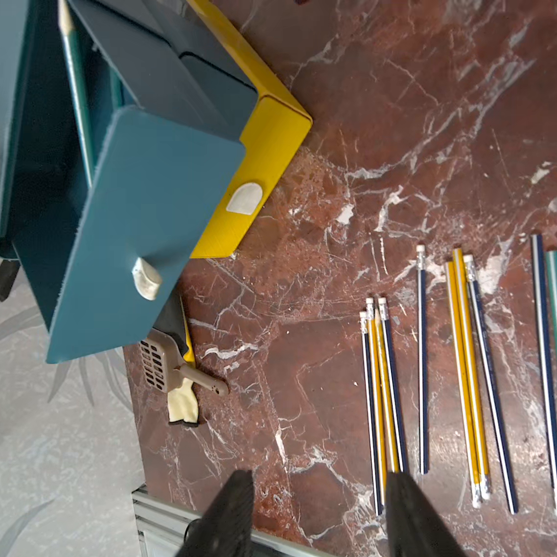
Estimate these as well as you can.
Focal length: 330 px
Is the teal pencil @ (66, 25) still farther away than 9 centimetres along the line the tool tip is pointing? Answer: yes
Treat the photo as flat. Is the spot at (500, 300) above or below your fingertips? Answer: The spot at (500, 300) appears above the fingertips in the photo.
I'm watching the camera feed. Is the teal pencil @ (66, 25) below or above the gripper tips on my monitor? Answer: The teal pencil @ (66, 25) appears above the gripper tips in the photo.
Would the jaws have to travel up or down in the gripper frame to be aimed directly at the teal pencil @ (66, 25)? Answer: Move the gripper up.
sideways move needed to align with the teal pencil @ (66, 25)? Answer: I'd say 13.0 centimetres to the left.
